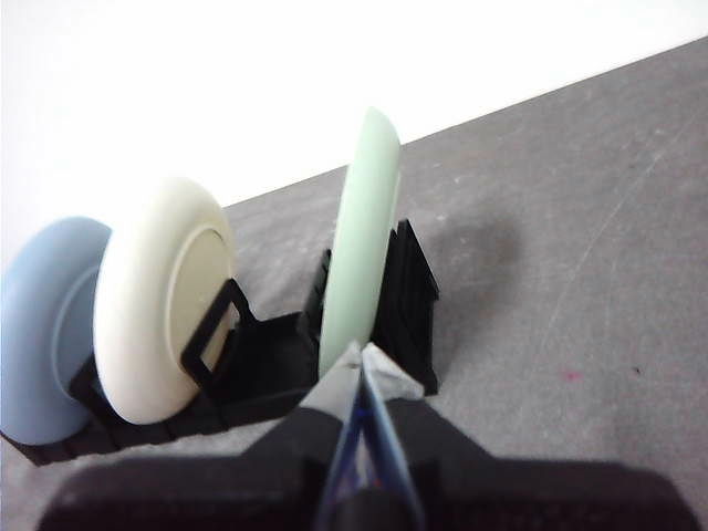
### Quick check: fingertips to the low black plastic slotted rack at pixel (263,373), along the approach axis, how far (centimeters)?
For the fingertips to be even with the low black plastic slotted rack at pixel (263,373), the arm must advance 26 centimeters.

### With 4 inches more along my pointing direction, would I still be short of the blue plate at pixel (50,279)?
yes

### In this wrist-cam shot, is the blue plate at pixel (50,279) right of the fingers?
no

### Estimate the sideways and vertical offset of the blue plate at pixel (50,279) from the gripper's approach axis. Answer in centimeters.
To center the blue plate at pixel (50,279) on the tool axis, the gripper moves 23 centimeters left and 8 centimeters down.

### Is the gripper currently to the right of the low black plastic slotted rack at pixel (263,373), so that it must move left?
yes

